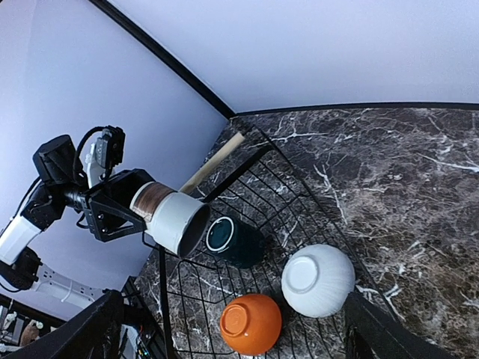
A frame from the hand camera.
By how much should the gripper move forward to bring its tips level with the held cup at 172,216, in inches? Roughly 6.8 inches
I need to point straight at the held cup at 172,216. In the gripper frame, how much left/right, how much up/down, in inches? Left by 2.7 inches / down by 2.8 inches
